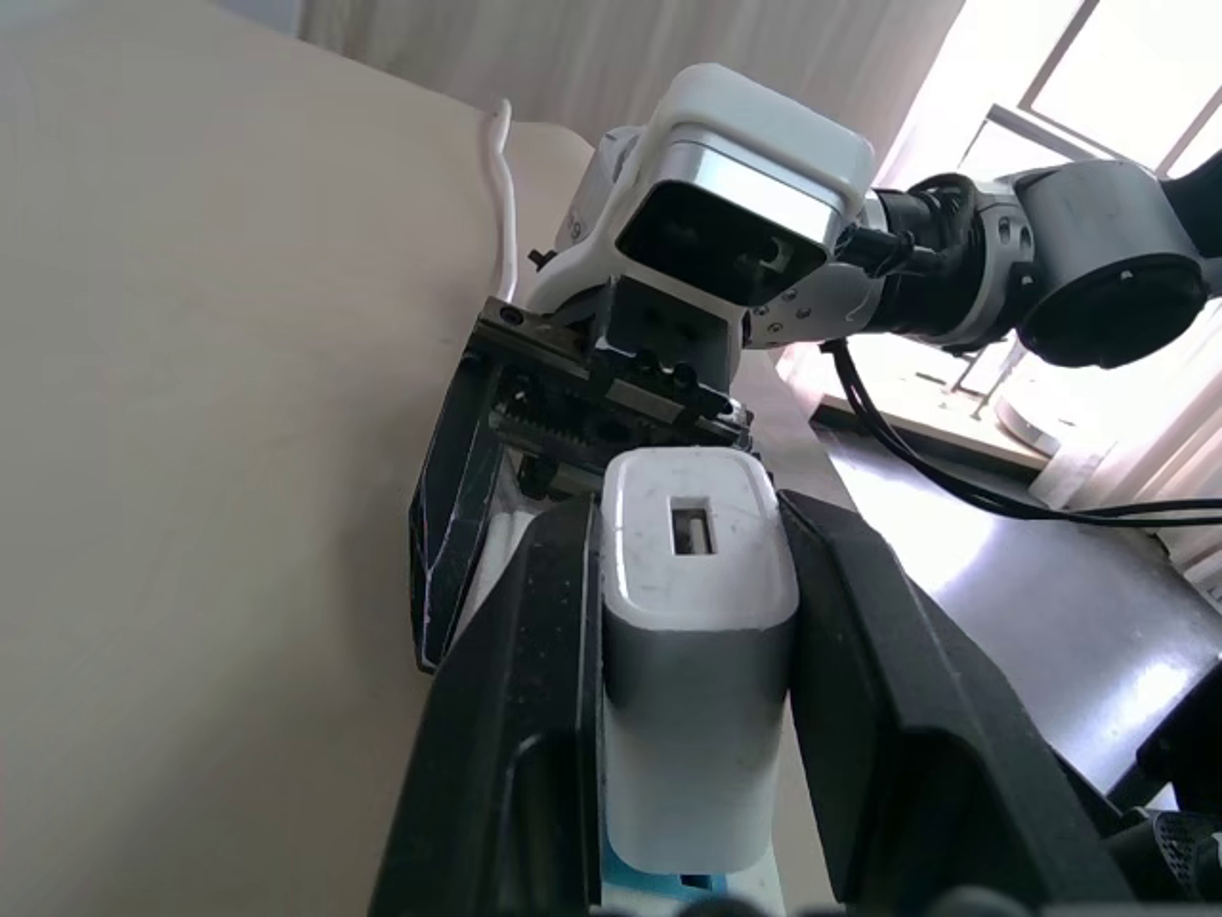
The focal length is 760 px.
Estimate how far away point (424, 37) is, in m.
1.073
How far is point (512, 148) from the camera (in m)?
0.527
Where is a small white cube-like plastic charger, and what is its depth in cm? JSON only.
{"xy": [695, 671], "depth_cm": 8.2}
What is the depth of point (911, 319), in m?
0.282
